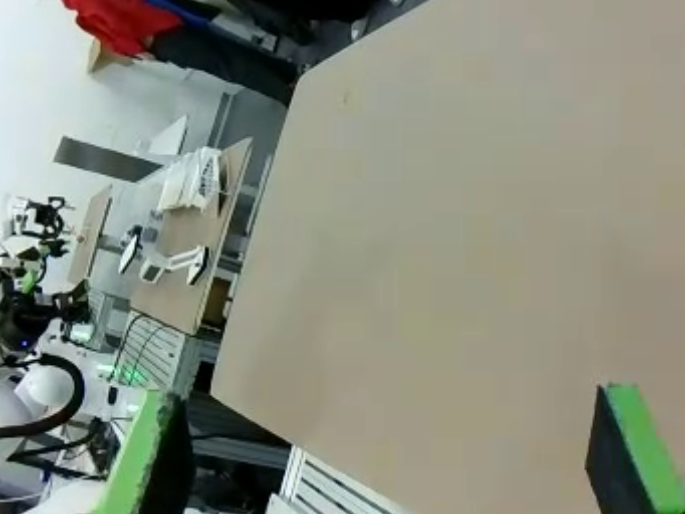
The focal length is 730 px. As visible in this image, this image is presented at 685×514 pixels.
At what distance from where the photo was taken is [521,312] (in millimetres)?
583

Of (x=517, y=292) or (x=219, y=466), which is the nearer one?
(x=517, y=292)

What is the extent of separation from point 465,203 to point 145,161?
302.1 centimetres

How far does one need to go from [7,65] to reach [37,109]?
10.90 inches

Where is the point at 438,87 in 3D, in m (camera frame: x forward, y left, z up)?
(0.823, -0.112, 0.197)

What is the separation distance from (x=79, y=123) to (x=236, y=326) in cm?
262.8

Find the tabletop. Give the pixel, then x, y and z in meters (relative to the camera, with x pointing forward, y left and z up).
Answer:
[627,203], at (0.507, -0.210, 0.037)

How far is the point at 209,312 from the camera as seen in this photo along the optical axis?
208.3cm

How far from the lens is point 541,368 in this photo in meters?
0.543

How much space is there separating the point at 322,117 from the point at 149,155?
7.975 feet

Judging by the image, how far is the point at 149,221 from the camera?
295.1 centimetres

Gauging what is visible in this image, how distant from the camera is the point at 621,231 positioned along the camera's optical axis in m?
0.505

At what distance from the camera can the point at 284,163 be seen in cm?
122.8

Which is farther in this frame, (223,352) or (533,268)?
(223,352)

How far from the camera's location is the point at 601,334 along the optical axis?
1.629ft

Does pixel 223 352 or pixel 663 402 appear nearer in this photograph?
pixel 663 402

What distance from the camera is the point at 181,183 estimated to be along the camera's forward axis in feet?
8.307

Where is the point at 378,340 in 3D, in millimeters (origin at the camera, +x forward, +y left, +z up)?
(774, -38, -89)
